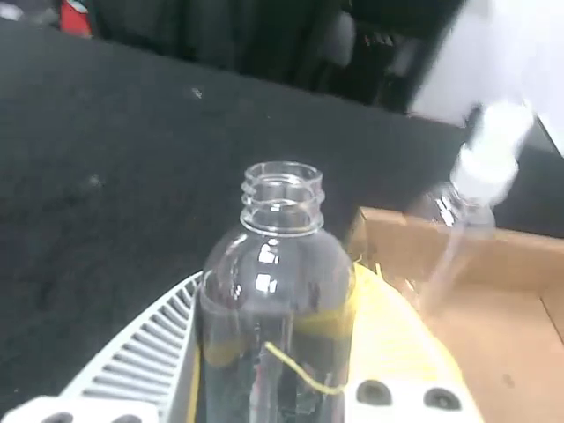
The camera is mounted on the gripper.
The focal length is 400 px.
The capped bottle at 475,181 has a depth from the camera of 0.18 meters.
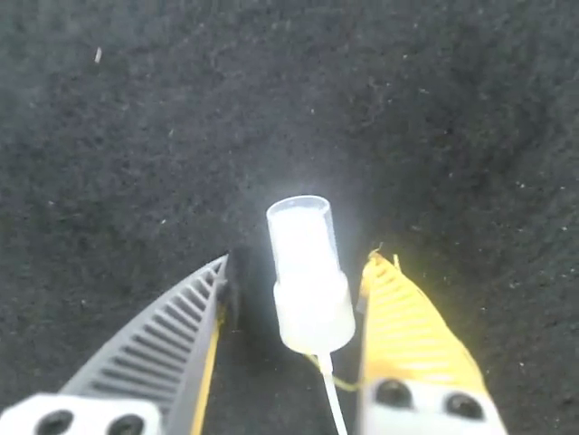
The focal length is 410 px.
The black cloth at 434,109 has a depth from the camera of 0.11 meters.
